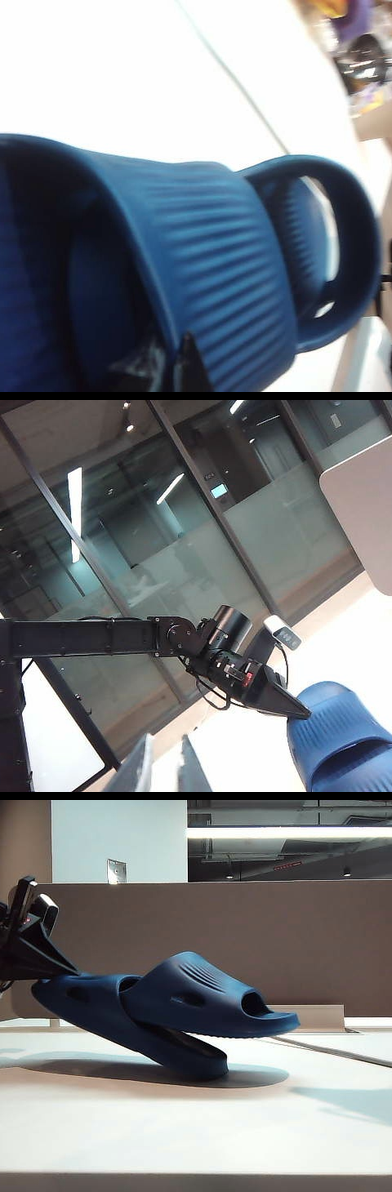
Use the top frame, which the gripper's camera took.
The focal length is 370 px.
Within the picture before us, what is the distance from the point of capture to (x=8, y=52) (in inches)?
8.93

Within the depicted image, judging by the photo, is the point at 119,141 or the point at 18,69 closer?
the point at 18,69

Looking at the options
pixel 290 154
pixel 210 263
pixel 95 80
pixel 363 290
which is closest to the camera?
pixel 210 263

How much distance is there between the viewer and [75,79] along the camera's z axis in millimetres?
260

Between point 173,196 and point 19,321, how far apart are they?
67mm

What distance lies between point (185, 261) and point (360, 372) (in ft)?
1.688

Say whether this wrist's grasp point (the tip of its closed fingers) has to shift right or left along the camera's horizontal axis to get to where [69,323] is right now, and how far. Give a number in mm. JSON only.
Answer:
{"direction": "left", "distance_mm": 40}

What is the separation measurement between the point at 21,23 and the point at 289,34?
515 mm

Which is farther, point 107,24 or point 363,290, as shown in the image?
point 107,24

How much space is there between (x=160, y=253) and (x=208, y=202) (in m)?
0.034

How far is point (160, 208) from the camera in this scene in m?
0.120

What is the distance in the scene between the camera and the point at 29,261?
133 mm

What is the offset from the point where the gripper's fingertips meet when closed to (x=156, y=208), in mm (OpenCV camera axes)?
(-6, -34, 23)

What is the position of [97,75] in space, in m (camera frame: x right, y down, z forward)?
(-0.073, -0.089, 0.276)

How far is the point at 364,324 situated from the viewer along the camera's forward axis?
0.597 m

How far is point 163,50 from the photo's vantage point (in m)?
0.349

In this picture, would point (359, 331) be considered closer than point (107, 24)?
No

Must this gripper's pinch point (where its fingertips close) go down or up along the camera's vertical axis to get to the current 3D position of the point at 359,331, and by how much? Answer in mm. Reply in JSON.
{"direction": "down", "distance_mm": 177}

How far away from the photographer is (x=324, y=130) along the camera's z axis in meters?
0.652

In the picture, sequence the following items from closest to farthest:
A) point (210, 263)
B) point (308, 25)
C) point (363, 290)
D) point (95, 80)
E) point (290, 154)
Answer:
point (210, 263), point (363, 290), point (95, 80), point (290, 154), point (308, 25)

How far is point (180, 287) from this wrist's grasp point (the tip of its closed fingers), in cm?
2.0

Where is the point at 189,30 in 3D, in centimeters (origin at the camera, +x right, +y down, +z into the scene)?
(-0.7, -17.5, 39.4)

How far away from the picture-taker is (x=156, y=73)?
331 millimetres

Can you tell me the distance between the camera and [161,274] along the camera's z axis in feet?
0.343

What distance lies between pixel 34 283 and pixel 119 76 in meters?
0.203

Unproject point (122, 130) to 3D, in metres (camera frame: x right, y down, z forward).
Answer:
(-0.055, -0.049, 0.281)

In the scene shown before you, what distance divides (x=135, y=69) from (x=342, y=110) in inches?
23.47
